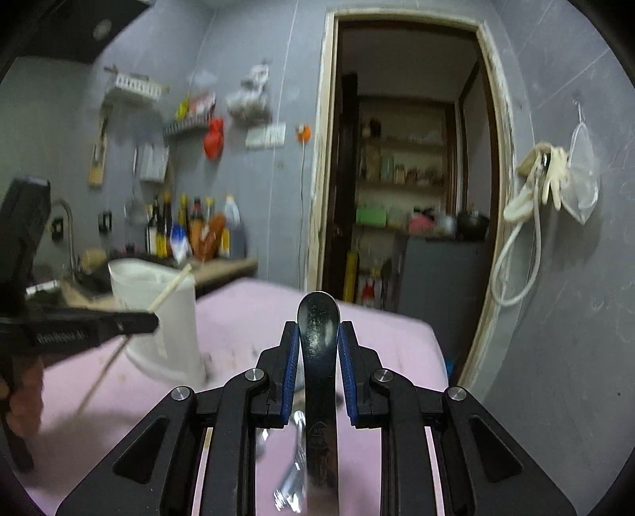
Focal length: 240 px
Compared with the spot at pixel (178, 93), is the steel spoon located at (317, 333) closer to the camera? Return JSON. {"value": true}
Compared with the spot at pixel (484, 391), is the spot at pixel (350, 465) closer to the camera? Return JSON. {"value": true}
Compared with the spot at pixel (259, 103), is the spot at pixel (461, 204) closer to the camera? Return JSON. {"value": false}
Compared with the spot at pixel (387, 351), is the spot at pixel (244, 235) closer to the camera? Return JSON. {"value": false}
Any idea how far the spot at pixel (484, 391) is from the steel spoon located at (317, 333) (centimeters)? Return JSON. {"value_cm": 109.7}
